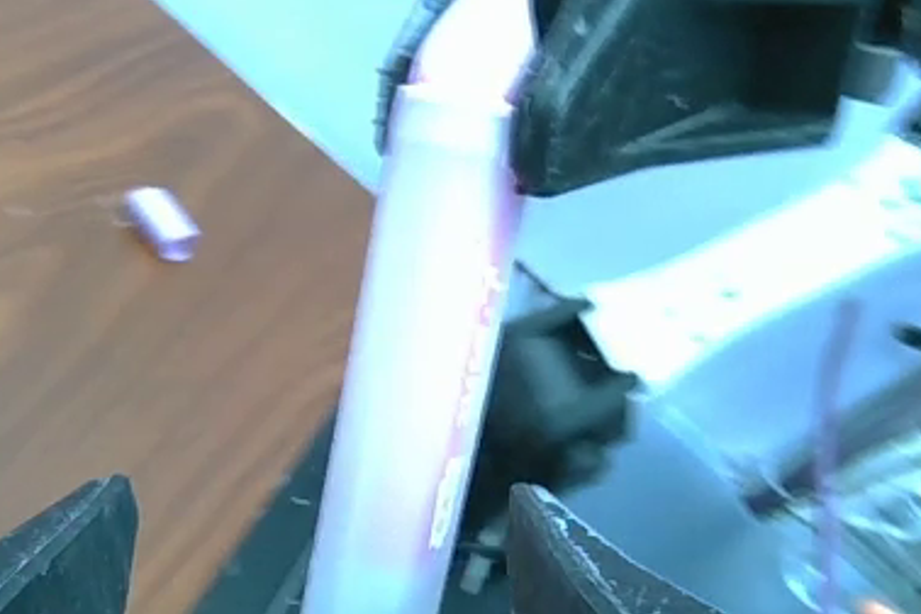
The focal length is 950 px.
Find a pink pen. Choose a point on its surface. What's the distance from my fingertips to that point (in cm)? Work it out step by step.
Where the fingertips would meet: at (316, 506), depth ≈ 14.8 cm
Pink pen: at (447, 208), depth ≈ 10.9 cm
Ahead = object depth − fingertip depth = 10.9 − 14.8 = -3.9 cm
Right of the fingertips ≈ 1.7 cm
Down from the fingertips ≈ -4.1 cm
Distance = √(ahead² + right² + down²) = √((-3.9)² + 1.7² + (-4.1)²) = 5.9 cm
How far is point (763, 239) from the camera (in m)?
0.477
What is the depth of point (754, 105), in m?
0.157
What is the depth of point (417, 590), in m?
0.121
